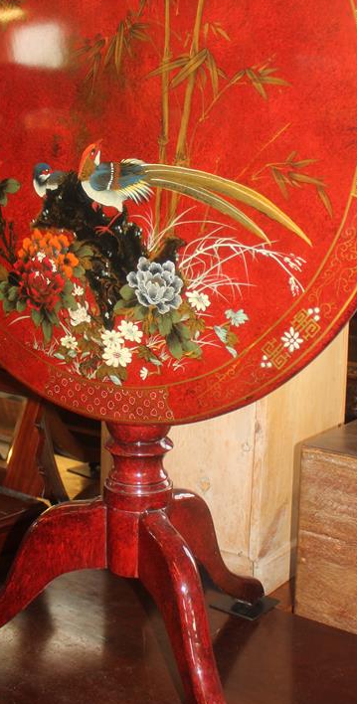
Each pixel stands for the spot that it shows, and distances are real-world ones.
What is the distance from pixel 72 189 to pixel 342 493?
61cm

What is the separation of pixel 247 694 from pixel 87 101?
76 cm

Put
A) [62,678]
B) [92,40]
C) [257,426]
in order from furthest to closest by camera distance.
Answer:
[257,426] → [62,678] → [92,40]

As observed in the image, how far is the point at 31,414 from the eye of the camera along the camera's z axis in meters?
1.55

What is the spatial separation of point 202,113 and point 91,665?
2.44 ft

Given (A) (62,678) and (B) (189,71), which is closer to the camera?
(B) (189,71)

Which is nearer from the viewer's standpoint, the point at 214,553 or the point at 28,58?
the point at 28,58

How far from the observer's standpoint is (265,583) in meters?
1.48

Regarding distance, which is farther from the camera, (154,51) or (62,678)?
(62,678)

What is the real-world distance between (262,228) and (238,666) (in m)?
0.63

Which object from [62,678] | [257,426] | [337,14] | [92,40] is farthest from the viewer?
[257,426]

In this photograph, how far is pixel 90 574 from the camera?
152cm

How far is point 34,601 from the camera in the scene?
141 cm

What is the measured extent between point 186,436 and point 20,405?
1.02 feet

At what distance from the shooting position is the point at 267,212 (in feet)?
2.87

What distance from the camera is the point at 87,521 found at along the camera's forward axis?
3.57 ft

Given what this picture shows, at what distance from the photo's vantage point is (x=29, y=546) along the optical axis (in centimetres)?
113

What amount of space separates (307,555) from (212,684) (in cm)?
41

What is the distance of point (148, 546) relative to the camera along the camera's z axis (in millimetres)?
1037

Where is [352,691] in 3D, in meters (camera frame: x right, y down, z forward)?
(0.22, 0.43, 1.15)

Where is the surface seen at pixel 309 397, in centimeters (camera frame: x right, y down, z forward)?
(22, 8, 151)

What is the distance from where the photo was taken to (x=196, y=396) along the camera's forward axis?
0.93 meters

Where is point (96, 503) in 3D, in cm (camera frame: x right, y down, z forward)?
(-10, 18, 109)
